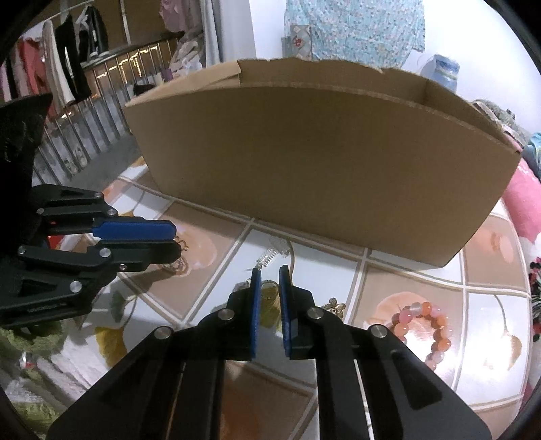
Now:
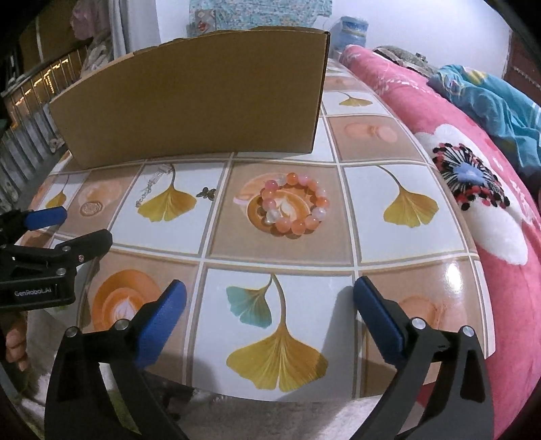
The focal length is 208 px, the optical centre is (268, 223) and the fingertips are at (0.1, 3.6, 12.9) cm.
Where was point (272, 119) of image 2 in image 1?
[424, 232]
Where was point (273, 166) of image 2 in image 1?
[407, 282]
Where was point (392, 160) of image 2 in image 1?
[505, 288]
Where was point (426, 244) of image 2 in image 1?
[500, 389]
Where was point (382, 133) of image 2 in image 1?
[503, 246]
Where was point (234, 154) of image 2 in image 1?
[368, 253]
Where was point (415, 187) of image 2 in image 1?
[514, 327]
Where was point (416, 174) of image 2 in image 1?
[519, 309]
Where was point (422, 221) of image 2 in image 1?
[507, 366]
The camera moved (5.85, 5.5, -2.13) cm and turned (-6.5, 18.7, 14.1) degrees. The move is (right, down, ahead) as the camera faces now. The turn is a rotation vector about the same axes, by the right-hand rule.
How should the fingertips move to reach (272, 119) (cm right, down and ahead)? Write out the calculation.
Same point in image 1: (424, 232)
Lens distortion: too large to triangulate
Depth by eye ~ 15.5 cm
Right of the camera ~ 0.3 cm
Down from the camera ~ -8.5 cm
From the fingertips = (right, down, depth) - fingertips = (0.3, -8.5, 15.5) - (0.1, 3.6, 12.9) = (0.2, -12.1, 2.6) cm
Between the fingers? no
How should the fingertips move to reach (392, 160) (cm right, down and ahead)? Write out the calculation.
Same point in image 1: (505, 288)
Lens distortion: too large to triangulate
Depth by eye ~ 16.5 cm
Right of the camera ~ 11.7 cm
Down from the camera ~ -6.0 cm
From the fingertips = (right, down, depth) - fingertips = (11.7, -6.0, 16.5) - (0.1, 3.6, 12.9) = (11.6, -9.6, 3.6) cm
Between the fingers? no
